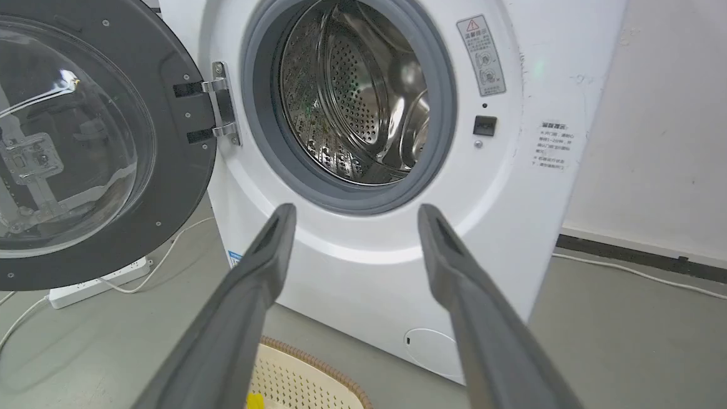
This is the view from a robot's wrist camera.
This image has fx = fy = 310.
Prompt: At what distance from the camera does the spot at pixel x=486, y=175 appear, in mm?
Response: 370 mm

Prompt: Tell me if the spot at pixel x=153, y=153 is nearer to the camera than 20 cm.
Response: Nope

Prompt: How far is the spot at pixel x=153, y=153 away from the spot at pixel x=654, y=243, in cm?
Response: 112.7 cm

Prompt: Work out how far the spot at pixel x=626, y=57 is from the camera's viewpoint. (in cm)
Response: 64.6 cm

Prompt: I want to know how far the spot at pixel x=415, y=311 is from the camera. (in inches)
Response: 20.0 in

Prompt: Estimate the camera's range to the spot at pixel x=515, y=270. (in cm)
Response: 39.2 cm

